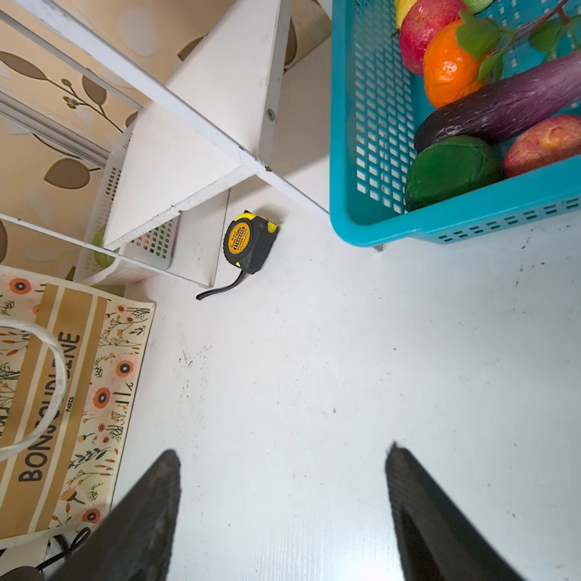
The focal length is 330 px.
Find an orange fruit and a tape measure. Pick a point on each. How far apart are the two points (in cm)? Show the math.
Orange fruit: pixel (451, 69), depth ≈ 25.3 cm
Tape measure: pixel (251, 233), depth ≈ 41.7 cm
Difference across the image ≈ 19.7 cm
Depth difference = 41.7 - 25.3 = 16.4 cm
Total distance = sqrt(difference across the image^2 + depth difference^2) = sqrt(19.7^2 + 16.4^2) = 25.6 cm
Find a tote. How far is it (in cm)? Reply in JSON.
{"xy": [9, 475], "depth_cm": 46.0}
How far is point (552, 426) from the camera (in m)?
0.198
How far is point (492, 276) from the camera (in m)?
0.243
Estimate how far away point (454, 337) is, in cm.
24.9
